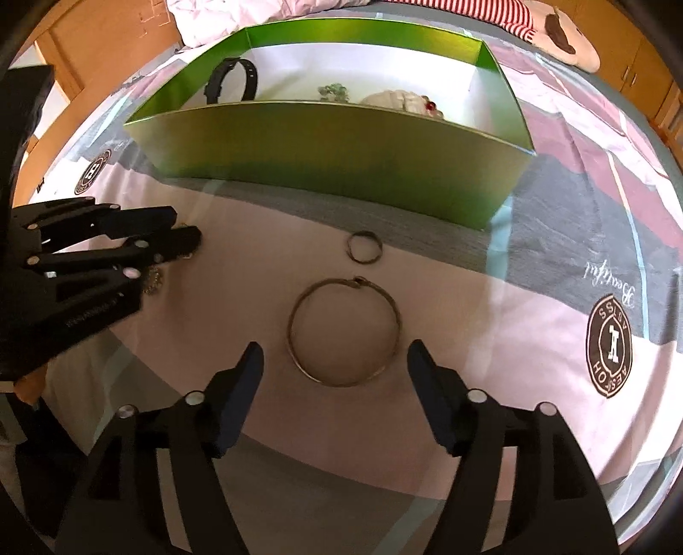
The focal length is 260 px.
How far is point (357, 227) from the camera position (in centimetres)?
15.8

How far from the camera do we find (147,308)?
15.0 centimetres

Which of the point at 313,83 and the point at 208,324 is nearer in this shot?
the point at 208,324

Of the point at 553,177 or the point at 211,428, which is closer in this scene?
the point at 211,428

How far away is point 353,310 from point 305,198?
0.082 metres

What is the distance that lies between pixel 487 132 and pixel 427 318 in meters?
0.151

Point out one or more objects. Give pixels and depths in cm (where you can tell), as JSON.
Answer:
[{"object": "striped soft toy", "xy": [512, 13]}, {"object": "patterned bedsheet", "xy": [555, 265], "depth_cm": 14.0}, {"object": "small dark ring", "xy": [349, 246]}, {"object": "metal bangle", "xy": [293, 328]}]

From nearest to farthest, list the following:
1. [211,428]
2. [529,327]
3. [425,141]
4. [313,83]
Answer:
1. [211,428]
2. [425,141]
3. [529,327]
4. [313,83]

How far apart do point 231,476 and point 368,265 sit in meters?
0.148

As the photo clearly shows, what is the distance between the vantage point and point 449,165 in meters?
0.115

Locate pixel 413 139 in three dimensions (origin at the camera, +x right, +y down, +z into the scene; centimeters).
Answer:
(3.6, -6.5, 10.8)

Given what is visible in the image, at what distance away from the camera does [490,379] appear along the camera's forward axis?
0.395 feet

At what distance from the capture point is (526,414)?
64mm

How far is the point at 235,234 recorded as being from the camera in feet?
0.538

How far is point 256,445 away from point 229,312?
78 millimetres

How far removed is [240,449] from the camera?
0.379ft

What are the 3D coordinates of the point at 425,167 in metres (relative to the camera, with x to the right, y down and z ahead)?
(0.046, -0.057, 0.122)

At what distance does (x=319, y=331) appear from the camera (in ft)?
0.454
